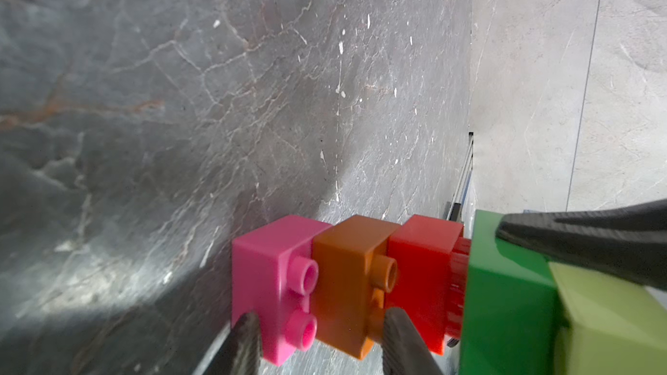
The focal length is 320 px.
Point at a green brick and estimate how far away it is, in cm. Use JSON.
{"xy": [511, 292], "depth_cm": 8.0}
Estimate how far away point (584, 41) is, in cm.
54.2
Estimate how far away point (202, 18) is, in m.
0.084
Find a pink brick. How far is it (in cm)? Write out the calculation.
Pixel: (276, 272)
Endpoints: (232, 283), (310, 293)
Size in pixels = √((310 - 232)² + (293 - 283)²) = 79 px
True size ≈ 2.4 cm
Distance from the camera = focal length × true size / size in pixels = 320 × 2.4 / 79 = 9.7 cm
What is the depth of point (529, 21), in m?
0.568
